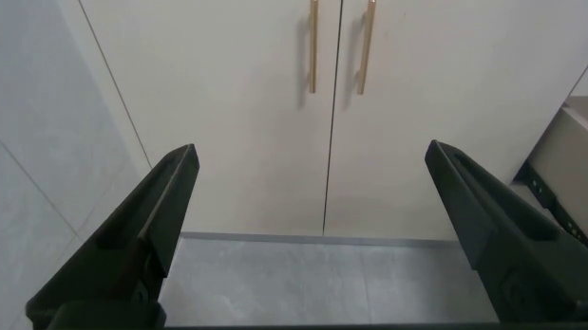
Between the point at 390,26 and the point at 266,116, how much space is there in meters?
0.258

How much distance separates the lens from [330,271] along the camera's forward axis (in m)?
0.866

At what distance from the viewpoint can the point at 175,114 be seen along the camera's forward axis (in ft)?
1.900

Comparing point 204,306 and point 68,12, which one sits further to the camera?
point 204,306

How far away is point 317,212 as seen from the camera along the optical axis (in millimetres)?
764

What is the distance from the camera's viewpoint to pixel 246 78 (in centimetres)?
52.5

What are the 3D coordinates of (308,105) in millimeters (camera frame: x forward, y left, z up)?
(558, -25, 107)

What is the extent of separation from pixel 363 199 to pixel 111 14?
1.982ft

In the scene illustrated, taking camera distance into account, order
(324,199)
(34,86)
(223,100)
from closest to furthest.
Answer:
(34,86)
(223,100)
(324,199)

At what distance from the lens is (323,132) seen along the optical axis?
59.5 centimetres

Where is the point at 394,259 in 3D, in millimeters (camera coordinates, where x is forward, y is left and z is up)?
(889, -293, -277)

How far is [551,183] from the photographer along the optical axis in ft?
1.820

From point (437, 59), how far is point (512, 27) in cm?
10.8

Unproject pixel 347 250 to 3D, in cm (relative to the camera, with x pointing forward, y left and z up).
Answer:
(91.4, -15.8, -25.9)

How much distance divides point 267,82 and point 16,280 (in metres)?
0.466

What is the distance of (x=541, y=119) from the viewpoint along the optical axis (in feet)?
1.777

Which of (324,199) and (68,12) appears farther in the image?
(324,199)

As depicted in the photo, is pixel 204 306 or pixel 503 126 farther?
pixel 204 306

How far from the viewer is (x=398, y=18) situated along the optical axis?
45.0cm

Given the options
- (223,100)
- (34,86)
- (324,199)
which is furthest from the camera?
(324,199)

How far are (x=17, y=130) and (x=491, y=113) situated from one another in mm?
743

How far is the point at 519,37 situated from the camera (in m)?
0.459

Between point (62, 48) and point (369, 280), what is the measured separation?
85.1cm
